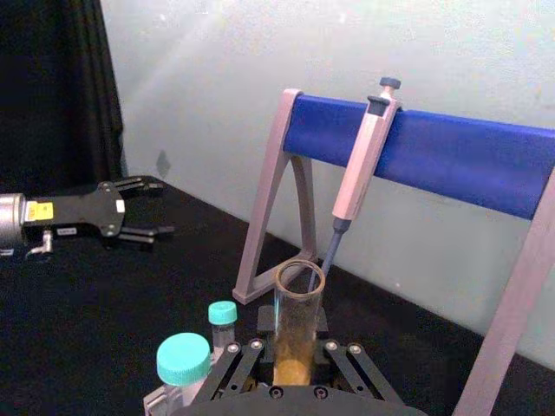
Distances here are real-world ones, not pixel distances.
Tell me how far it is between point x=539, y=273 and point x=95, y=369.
Around 41.5 cm.

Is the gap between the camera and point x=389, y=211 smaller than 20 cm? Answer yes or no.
no

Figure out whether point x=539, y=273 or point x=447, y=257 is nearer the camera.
Should be point x=539, y=273.

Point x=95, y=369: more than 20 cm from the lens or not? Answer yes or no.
yes

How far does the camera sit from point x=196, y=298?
It's 46.5 cm away.

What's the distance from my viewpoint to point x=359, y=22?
I'd say 42.9 cm.

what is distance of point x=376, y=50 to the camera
I'd say 42.4 cm.

